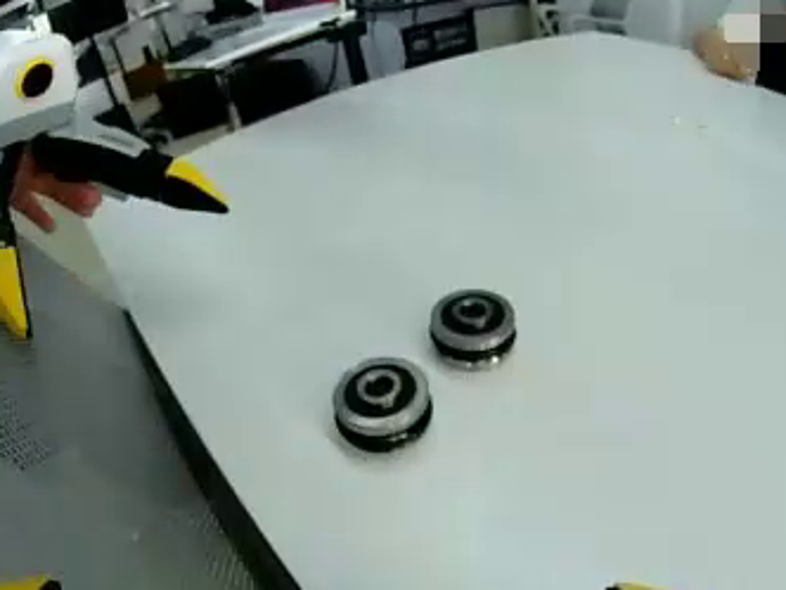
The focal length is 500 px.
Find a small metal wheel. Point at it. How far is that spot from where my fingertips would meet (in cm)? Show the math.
Where the fingertips would meet: pixel (348, 573), depth ≈ 12.5 cm
Small metal wheel: pixel (384, 411), depth ≈ 20.4 cm
Ahead = object depth − fingertip depth = 20.4 − 12.5 = 7.9 cm
Right of the fingertips ≈ 1.7 cm
Down from the fingertips ≈ -3.4 cm
Distance = √(ahead² + right² + down²) = √(7.9² + 1.7² + (-3.4)²) = 8.8 cm
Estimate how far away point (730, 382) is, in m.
0.191
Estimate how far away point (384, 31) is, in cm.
185.1
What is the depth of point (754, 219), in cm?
28.3
